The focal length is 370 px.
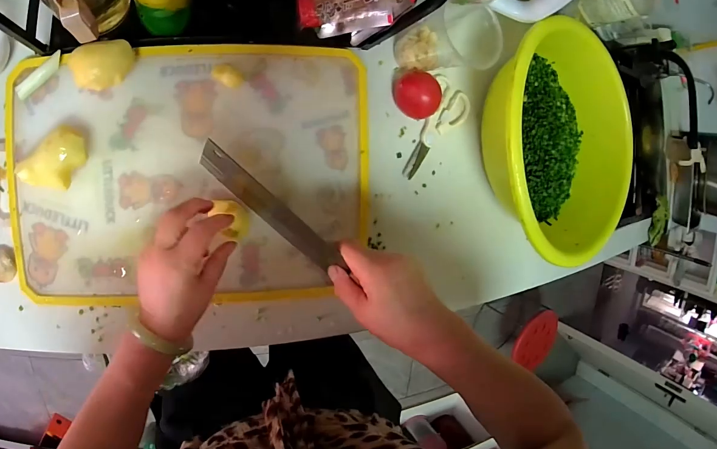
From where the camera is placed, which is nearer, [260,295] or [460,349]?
[460,349]

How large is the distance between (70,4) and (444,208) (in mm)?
507

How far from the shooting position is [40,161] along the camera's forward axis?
0.266 m

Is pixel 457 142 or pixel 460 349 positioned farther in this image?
pixel 457 142

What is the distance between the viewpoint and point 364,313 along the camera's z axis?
0.326 meters

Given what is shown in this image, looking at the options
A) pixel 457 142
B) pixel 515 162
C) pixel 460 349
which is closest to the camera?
pixel 460 349

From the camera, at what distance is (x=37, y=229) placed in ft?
1.002

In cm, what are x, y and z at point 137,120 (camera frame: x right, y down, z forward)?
(-23.2, -11.3, 33.7)

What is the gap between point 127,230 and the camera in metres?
0.356

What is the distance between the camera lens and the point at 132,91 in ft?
1.080

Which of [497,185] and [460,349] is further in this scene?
[497,185]

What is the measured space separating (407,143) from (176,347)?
37.0cm

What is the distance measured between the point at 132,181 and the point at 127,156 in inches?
1.13

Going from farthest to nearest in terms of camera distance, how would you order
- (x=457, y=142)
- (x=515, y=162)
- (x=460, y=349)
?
(x=457, y=142), (x=515, y=162), (x=460, y=349)

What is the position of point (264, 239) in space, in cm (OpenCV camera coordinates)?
(-10.8, 1.7, 42.2)

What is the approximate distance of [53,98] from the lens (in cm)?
28.9

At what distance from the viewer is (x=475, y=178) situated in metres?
0.539

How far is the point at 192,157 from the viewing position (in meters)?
0.371

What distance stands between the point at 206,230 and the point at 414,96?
0.968 feet

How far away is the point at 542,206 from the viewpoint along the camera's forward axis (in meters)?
0.571

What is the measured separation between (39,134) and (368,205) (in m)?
0.399

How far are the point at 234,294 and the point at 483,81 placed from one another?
0.461 m

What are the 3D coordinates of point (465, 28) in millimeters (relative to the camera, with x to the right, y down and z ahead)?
(175, -277, 482)
